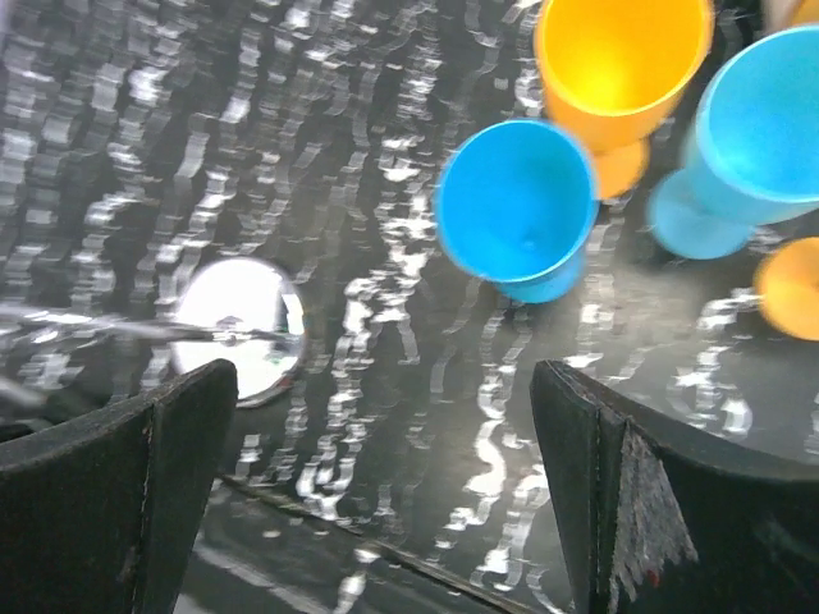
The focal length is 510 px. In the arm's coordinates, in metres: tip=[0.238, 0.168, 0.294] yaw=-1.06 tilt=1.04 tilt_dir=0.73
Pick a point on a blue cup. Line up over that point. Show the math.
Blue cup: at (516, 198)
Where the gripper would land: (510, 372)
Offset right in the picture ≈ 0.021 m
Offset up in the picture ≈ 0.105 m
Picture right, in the arm's axes = (cos(yaw), sin(yaw)) = (cos(-1.06), sin(-1.06)) = (0.489, -0.872)
Picture up, in the arm's axes = (-sin(yaw), cos(yaw)) = (0.872, 0.489)
Move = offset right × picture right + offset up × picture up = 0.021 × (0.489, -0.872) + 0.105 × (0.872, 0.489) = (0.102, 0.033) m
Goal = tip + move = (0.238, 0.168) + (0.102, 0.033) = (0.340, 0.201) m
Length of the move = √(0.102² + 0.033²) = 0.107 m
Already lined up (within 0.02 m)? 0.107 ≥ 0.02, so no
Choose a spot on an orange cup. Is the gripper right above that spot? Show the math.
Orange cup: at (621, 51)
Where the gripper would land: (510, 372)
Offset right in the picture ≈ 0.085 m
Offset up in the picture ≈ 0.189 m
Picture right, in the arm's axes = (cos(yaw), sin(yaw)) = (cos(-1.06), sin(-1.06)) = (0.489, -0.872)
Picture up, in the arm's axes = (-sin(yaw), cos(yaw)) = (0.872, 0.489)
Move = offset right × picture right + offset up × picture up = 0.085 × (0.489, -0.872) + 0.189 × (0.872, 0.489) = (0.206, 0.018) m
Goal = tip + move = (0.238, 0.168) + (0.206, 0.018) = (0.444, 0.186) m
Length of the move = √(0.206² + 0.018²) = 0.207 m
Lined up (within 0.02 m)? 0.207 ≥ 0.02, so no
